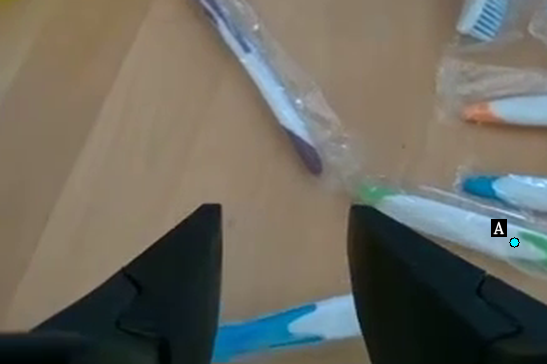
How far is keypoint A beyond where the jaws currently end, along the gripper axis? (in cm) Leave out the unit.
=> 7.4
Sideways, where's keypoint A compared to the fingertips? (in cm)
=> right 9.2
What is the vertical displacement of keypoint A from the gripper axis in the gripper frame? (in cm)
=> down 4.8
